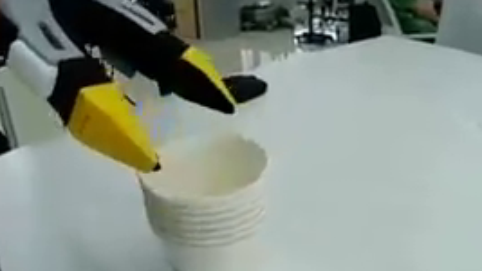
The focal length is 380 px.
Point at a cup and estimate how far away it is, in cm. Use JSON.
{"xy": [203, 197], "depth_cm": 17.9}
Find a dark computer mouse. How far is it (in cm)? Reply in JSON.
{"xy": [242, 87], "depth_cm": 63.5}
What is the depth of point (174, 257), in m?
0.204
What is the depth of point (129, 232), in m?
0.337
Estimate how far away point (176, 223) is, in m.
0.185
